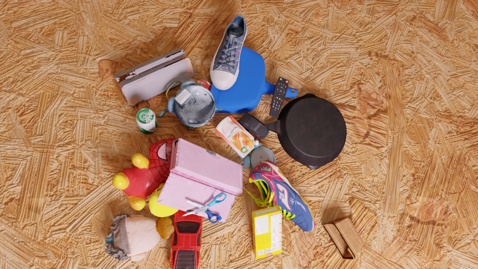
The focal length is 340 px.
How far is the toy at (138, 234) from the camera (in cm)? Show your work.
Opposite edges: (106, 237), (169, 237)
Actual span ≈ 16.2 cm
Span in pixels = 169 − 106 = 63 px
Depth = focal length × actual span / span in pixels = 340 × 16.2 / 63 = 87.4 cm
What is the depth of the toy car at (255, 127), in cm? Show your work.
Opposite edges: (242, 116), (266, 135)
Actual span ≈ 9.0 cm
Span in pixels = √((266 − 242)² + (135 − 116)²) = 31 px
Depth = focal length × actual span / span in pixels = 340 × 9.0 / 31 = 98.7 cm
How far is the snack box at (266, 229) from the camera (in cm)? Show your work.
Opposite edges: (266, 208), (269, 256)
Actual span ≈ 12.9 cm
Span in pixels = √((269 − 266)² + (256 − 208)²) = 48 px
Depth = focal length × actual span / span in pixels = 340 × 12.9 / 48 = 91.4 cm
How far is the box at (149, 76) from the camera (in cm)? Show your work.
Opposite edges: (121, 91), (191, 61)
Actual span ≈ 22.1 cm
Span in pixels = √((191 − 121)² + (91 − 61)²) = 76 px
Depth = focal length × actual span / span in pixels = 340 × 22.1 / 76 = 98.9 cm
